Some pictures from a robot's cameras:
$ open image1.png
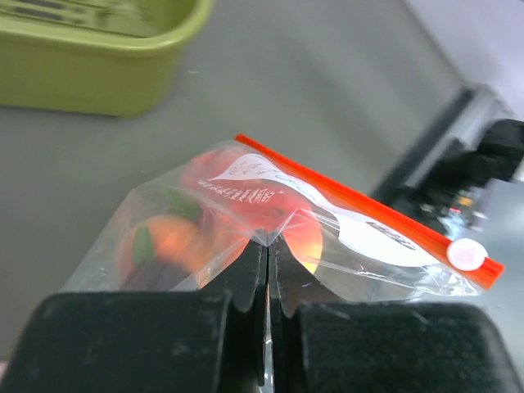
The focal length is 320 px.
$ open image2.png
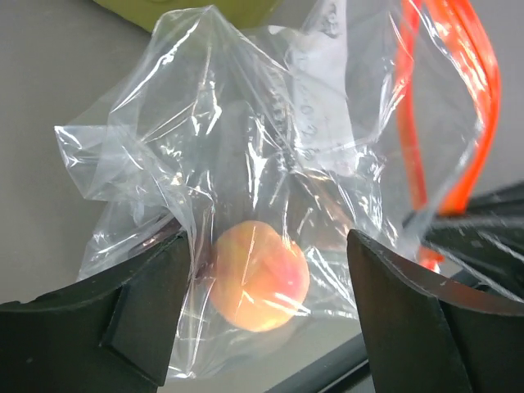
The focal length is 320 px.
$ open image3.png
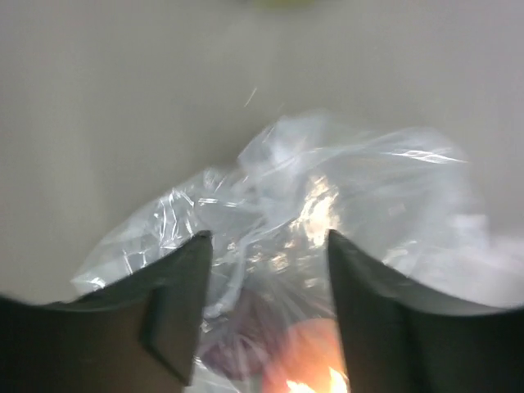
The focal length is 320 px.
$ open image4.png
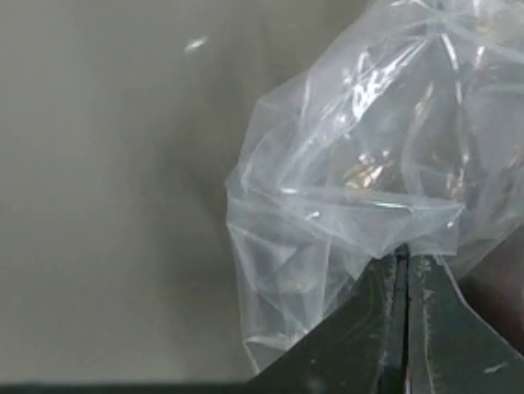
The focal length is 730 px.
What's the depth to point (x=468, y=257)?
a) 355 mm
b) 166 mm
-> b
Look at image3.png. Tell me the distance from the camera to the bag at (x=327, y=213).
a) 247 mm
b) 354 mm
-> a
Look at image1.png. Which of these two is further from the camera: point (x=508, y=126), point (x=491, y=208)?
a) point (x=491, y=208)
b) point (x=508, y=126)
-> a
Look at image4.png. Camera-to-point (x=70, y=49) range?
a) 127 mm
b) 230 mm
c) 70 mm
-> a
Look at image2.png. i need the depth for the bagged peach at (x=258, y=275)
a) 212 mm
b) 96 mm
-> a
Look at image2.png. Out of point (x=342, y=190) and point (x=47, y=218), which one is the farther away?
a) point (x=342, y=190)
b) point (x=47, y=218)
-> a
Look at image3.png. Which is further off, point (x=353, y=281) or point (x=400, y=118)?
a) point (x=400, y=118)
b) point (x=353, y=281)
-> a
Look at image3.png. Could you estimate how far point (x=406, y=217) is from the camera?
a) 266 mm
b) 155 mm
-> a
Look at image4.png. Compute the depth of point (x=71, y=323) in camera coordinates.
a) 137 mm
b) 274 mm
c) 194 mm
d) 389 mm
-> a
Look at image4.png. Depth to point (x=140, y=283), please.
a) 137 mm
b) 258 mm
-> a
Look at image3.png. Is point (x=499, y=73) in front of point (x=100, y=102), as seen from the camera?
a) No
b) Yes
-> a
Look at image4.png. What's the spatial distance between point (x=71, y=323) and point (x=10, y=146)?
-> 33 mm.
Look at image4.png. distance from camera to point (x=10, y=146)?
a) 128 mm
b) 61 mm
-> a
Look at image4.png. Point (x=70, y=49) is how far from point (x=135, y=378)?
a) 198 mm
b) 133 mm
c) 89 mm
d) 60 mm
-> d
